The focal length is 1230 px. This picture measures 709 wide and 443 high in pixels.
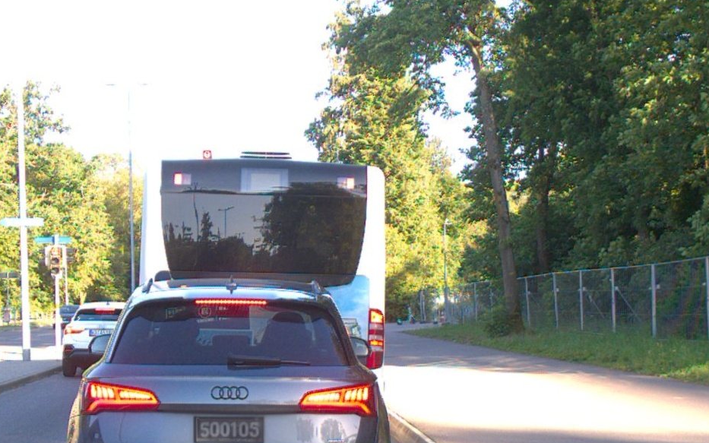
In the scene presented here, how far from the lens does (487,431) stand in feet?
42.2

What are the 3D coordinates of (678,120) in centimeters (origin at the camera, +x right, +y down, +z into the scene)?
(780, -230, 3052)

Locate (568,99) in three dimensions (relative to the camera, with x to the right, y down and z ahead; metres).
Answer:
(7.35, -3.97, 43.25)

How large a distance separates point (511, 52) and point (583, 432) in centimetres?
3117

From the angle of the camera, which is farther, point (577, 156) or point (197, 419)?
point (577, 156)

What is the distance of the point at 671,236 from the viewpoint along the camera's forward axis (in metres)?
34.7

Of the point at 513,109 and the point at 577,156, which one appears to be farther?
the point at 513,109

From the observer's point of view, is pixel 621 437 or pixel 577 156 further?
pixel 577 156

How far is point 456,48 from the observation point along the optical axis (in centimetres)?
4057

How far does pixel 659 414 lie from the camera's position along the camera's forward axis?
14.1 metres

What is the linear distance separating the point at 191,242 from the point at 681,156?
79.8 feet

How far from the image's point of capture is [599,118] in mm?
41384

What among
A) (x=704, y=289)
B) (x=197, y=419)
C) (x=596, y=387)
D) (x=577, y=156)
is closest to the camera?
(x=197, y=419)

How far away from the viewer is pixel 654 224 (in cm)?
3478

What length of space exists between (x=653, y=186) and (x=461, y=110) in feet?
35.1

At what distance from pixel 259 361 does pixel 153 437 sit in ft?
2.25

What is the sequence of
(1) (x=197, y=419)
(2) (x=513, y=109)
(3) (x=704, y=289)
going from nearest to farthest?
(1) (x=197, y=419)
(3) (x=704, y=289)
(2) (x=513, y=109)

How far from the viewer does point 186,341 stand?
21.8 feet

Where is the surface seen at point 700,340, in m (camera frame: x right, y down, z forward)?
(7.16, 2.37, 25.93)

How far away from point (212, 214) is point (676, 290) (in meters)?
20.2

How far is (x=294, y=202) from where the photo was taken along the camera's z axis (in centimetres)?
1239

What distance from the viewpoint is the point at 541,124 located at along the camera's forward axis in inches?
1728

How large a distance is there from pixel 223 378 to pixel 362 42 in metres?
33.8
